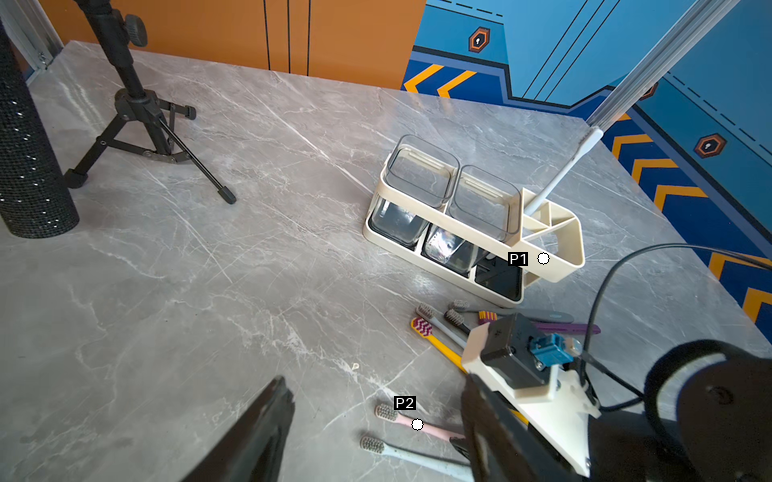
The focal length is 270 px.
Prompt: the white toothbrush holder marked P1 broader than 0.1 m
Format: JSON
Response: {"result": true}

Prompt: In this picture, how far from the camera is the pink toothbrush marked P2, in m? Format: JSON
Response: {"result_m": 0.264}

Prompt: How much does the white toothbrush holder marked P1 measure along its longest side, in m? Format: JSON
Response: {"result_m": 0.219}

